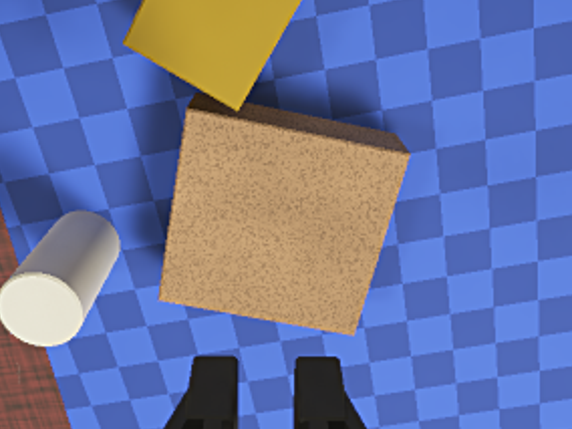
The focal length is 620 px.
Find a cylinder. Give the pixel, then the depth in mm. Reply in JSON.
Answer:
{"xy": [59, 280], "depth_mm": 208}

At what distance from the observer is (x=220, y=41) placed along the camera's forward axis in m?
0.197

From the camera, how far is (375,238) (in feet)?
0.776

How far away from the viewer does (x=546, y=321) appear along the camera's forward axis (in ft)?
0.943

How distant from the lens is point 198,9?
194mm

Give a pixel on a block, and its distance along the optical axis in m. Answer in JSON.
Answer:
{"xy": [212, 15], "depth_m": 0.194}

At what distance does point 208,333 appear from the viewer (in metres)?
0.286

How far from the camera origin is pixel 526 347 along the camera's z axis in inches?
11.52

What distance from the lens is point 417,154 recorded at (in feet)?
0.842

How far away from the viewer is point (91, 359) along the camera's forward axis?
0.954 ft

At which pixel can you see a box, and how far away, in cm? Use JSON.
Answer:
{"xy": [278, 214], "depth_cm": 23.2}
